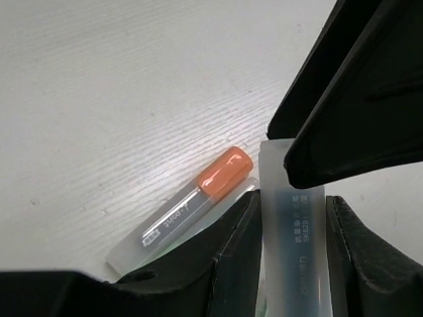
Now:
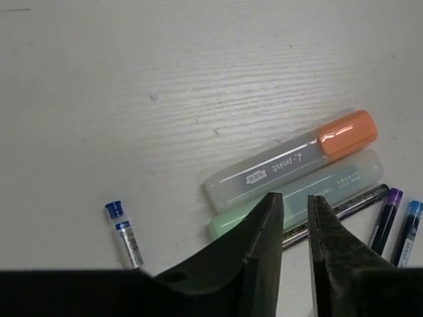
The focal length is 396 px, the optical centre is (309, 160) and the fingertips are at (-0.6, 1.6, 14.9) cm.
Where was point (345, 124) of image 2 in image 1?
[220, 164]
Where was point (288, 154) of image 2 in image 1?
[176, 208]
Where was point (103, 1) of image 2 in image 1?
out of view
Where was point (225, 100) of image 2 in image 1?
[105, 181]
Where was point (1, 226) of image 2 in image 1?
out of view
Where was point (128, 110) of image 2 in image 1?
[13, 222]
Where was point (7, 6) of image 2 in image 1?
out of view
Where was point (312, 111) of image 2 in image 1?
[189, 163]
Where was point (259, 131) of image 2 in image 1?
[146, 196]
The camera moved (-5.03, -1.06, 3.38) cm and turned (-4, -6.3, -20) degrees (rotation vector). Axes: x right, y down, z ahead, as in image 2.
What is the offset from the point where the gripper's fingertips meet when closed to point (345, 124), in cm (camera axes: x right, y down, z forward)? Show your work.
Match in image 1: (220, 164)
Lens distortion: small
With the camera's turn undone = (220, 164) rotated by (4, 6.3, 20) degrees = (272, 114)
Parallax in x = 272 - 345 = -73 px
Pixels from centre = 272 - 309 = -37 px
Depth = (focal length × move right - pixels from centre × move ahead) / parallax = (396 × (-5.03) - (-37) × 3.38) / (-73) = (-1991.88 - (-125.06)) / (-73) = -1866.82 / (-73) = 25.6 cm
Right of the camera = (x - centre x) × depth / focal length = (345 - 309) × 25.6 / 396 = 2.3 cm
Down from the camera = (y - centre y) × depth / focal length = (124 - 160) × 25.6 / 396 = -2.3 cm
From the fingertips = (right, down, depth) - fingertips = (2.3, -2.3, 25.6) - (-0.6, 1.6, 14.9) = (2.9, -3.9, 10.7) cm
Would the fingertips close on that exact spot? no
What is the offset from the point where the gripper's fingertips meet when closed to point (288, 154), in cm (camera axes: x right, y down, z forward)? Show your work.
Match in image 1: (176, 208)
Lens distortion: small
With the camera's turn undone = (176, 208) rotated by (4, 6.3, 20) degrees = (219, 140)
Parallax in x = 219 - 288 = -69 px
Pixels from centre = 219 - 309 = -90 px
Depth = (focal length × move right - pixels from centre × move ahead) / parallax = (396 × (-5.03) - (-90) × 3.38) / (-69) = (-1991.88 - (-304.2)) / (-69) = -1687.68 / (-69) = 24.5 cm
Right of the camera = (x - centre x) × depth / focal length = (288 - 309) × 24.5 / 396 = -1.3 cm
Down from the camera = (y - centre y) × depth / focal length = (154 - 160) × 24.5 / 396 = -0.4 cm
From the fingertips = (right, down, depth) - fingertips = (-1.3, -0.4, 24.5) - (-0.6, 1.6, 14.9) = (-0.7, -2.0, 9.6) cm
Would the fingertips close on that exact spot? no
